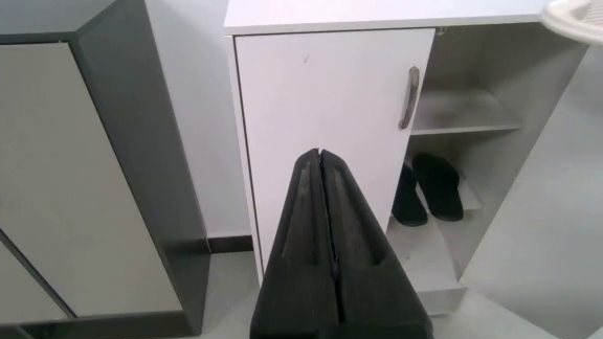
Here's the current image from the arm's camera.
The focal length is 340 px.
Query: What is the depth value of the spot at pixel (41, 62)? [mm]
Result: 356
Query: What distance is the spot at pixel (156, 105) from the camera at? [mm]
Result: 589
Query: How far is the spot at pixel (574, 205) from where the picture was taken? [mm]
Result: 519
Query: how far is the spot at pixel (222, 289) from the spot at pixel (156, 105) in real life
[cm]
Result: 50.6
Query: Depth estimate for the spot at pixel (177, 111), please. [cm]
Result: 68.3
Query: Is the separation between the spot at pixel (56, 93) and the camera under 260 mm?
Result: nope
